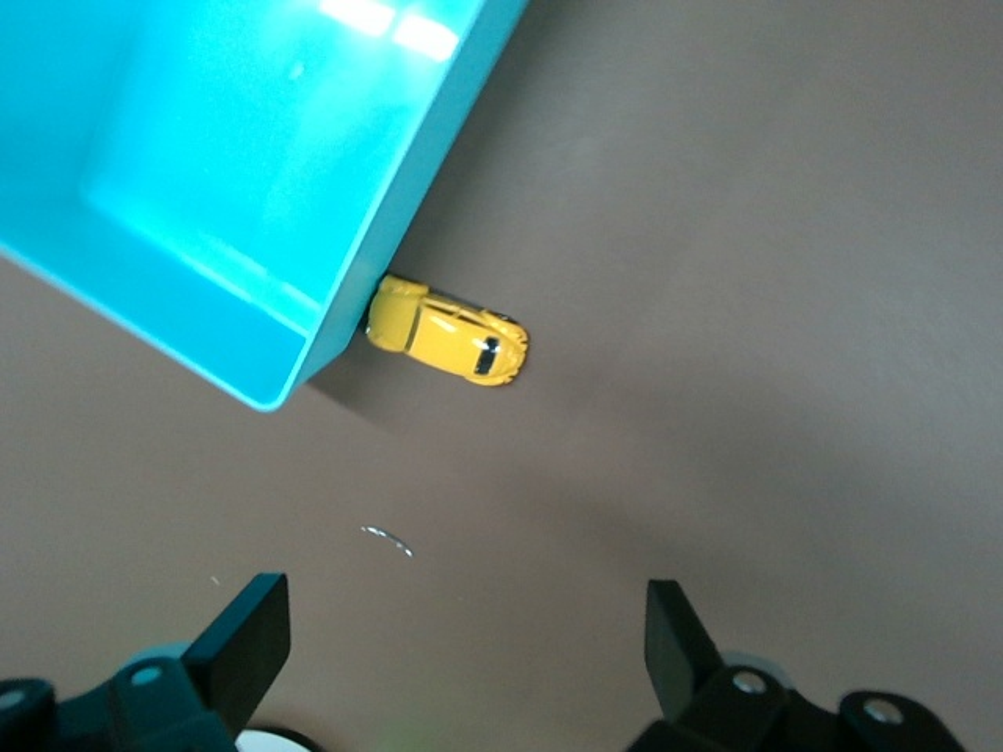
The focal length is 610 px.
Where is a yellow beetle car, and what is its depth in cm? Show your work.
Position in the image: (458, 337)
Edge pixels: (370, 304), (523, 361)
Size in pixels = √((523 − 370)² + (361 − 304)²) = 163 px
True size ≈ 10.8 cm
Distance from the camera = focal length × true size ÷ size in pixels = 610 × 10.8 ÷ 163 = 40.4 cm
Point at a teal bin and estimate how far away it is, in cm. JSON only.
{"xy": [221, 163], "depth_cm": 40.9}
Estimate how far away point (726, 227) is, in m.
0.37
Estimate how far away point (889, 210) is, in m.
0.36
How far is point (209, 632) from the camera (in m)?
0.12
